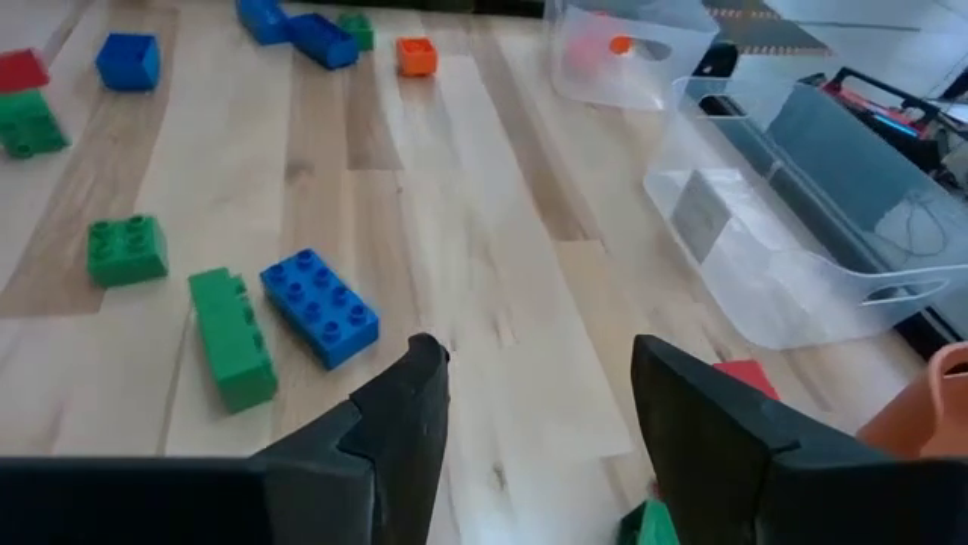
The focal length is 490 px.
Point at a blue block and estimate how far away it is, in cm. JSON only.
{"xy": [327, 315], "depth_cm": 25.1}
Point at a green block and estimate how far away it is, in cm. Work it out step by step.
Pixel: (126, 242)
Endpoints: (121, 221), (130, 282)
Span in pixels = √((130 − 121)² + (282 − 221)²) = 62 px
True span ≈ 3.5 cm
Distance = focal length × true span ÷ span in pixels = 490 × 3.5 ÷ 62 = 27.7 cm
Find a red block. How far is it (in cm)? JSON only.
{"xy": [24, 76], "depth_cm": 35.6}
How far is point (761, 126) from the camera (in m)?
0.44
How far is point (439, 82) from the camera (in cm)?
46.2
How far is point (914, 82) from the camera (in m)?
2.97
